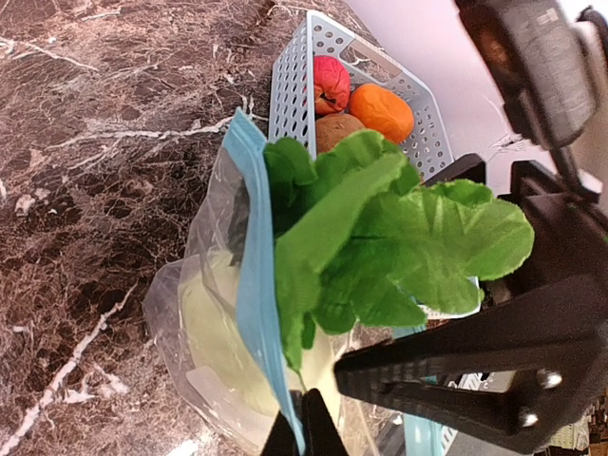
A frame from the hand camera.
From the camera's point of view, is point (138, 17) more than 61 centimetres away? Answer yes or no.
no
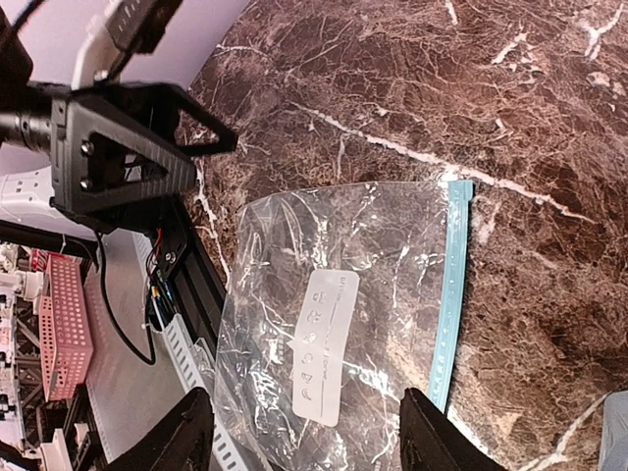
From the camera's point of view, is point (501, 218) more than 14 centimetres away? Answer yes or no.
yes
